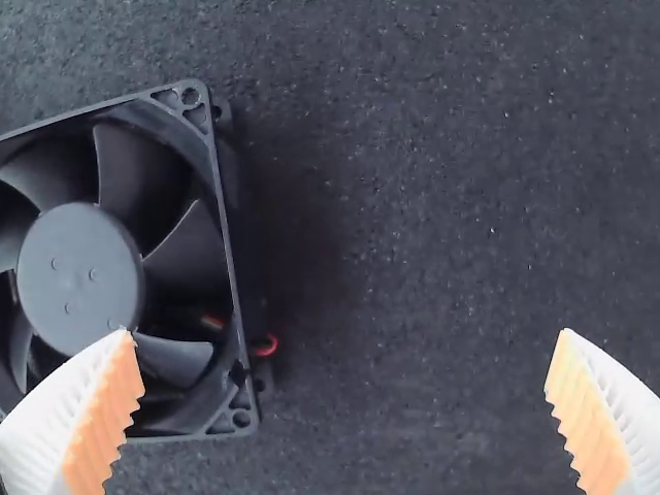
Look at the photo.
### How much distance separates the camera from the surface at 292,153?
Approx. 16.7 centimetres

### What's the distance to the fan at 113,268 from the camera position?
Approx. 13.9 centimetres

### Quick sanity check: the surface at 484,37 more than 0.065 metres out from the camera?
Yes

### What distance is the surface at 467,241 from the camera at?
Approx. 16.9 centimetres

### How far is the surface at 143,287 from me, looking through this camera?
Approx. 14.0 centimetres

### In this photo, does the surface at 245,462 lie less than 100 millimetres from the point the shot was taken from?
No

